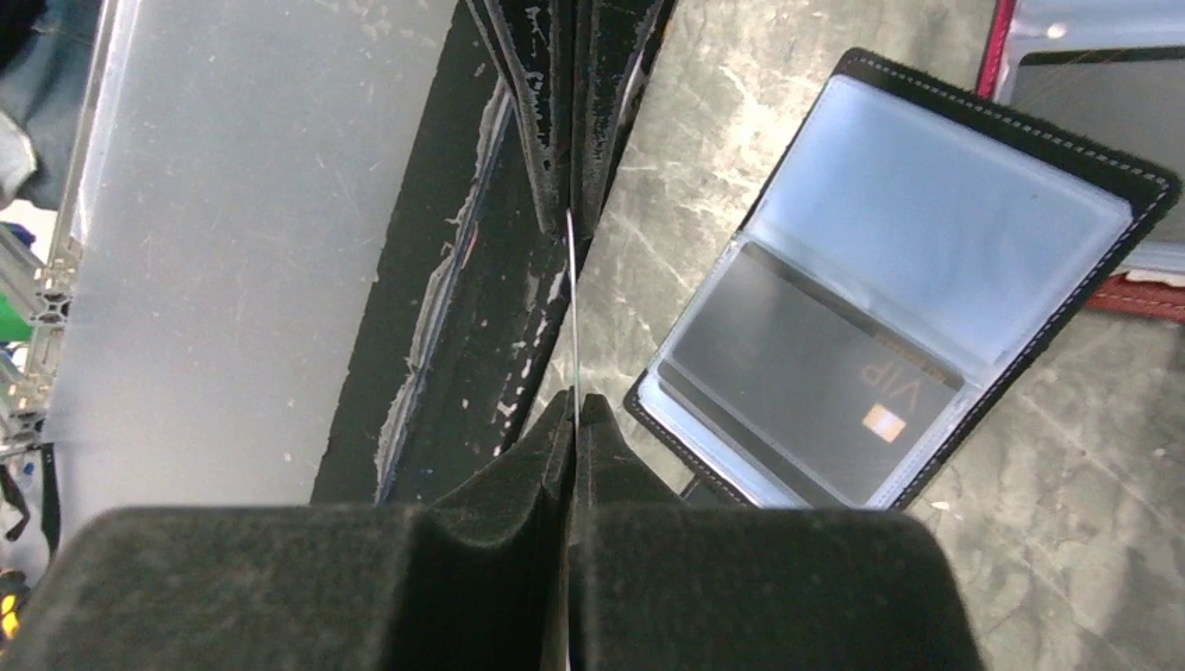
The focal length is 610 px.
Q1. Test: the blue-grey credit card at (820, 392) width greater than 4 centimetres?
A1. yes

